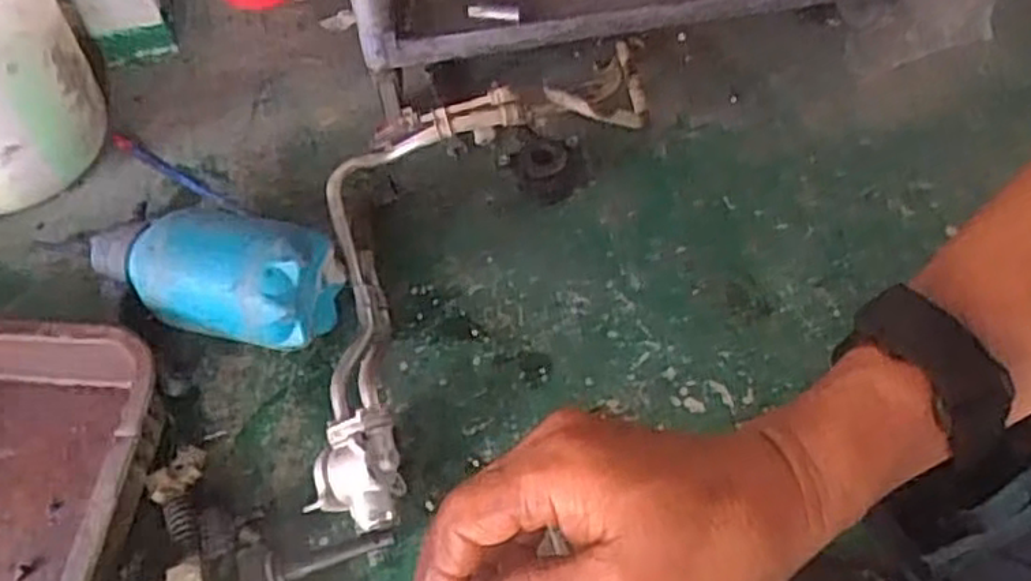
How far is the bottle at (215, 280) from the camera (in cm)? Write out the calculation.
Edge pixels: (88, 243), (340, 293)
Actual size: about 28.0 cm
Apparent size = sqrt((340 - 88)^2 + (293 - 243)^2) = 257 px
Focal length: about 870 px
Depth = focal length * actual size / apparent size = 870 * 28.0 / 257 = 94.8 cm
